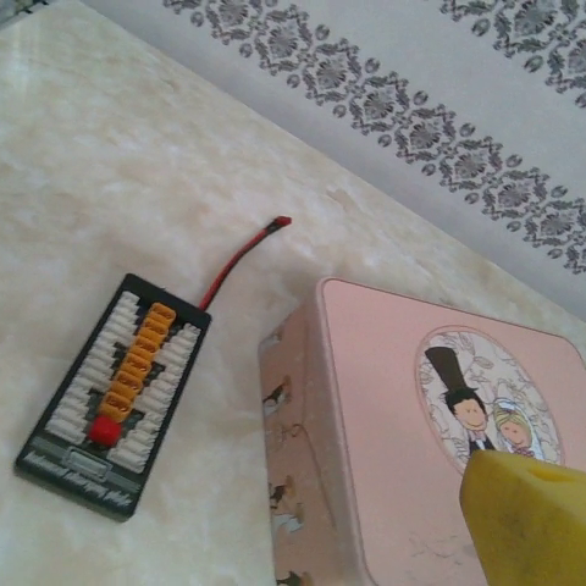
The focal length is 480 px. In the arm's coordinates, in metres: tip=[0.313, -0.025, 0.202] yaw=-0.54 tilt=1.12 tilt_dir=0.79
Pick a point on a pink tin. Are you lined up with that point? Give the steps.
Pink tin: at (375, 429)
Spot straight below the gripper: (58, 563)
Offset right in the picture: about 0.138 m
Offset up in the picture: about 0.063 m
Picture right, in the arm's axes = (cos(yaw), sin(yaw)) = (cos(-0.54), sin(-0.54)) = (0.858, -0.514)
Picture up, in the arm's axes = (-sin(yaw), cos(yaw)) = (0.514, 0.858)
Move = offset right * picture right + offset up * picture up = 0.138 * (0.858, -0.514) + 0.063 * (0.514, 0.858) = (0.151, -0.017) m
Goal = tip + move = (0.313, -0.025) + (0.151, -0.017) = (0.464, -0.042) m
Distance to move = sqrt(0.151^2 + (-0.017)^2) = 0.152 m
Lined up (within 0.02 m)? 0.152 >= 0.02, so no
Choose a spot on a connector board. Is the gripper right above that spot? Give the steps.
Connector board: at (116, 398)
Spot straight below the gripper: (58, 563)
Offset right in the picture: about 0.012 m
Offset up in the picture: about 0.081 m
Picture right, in the arm's axes = (cos(yaw), sin(yaw)) = (cos(-0.54), sin(-0.54)) = (0.858, -0.514)
Picture up, in the arm's axes = (-sin(yaw), cos(yaw)) = (0.514, 0.858)
Move = offset right * picture right + offset up * picture up = 0.012 * (0.858, -0.514) + 0.081 * (0.514, 0.858) = (0.052, 0.063) m
Goal = tip + move = (0.313, -0.025) + (0.052, 0.063) = (0.365, 0.038) m
Distance to move = sqrt(0.052^2 + 0.063^2) = 0.082 m
Lined up (within 0.02 m)? 0.082 >= 0.02, so no
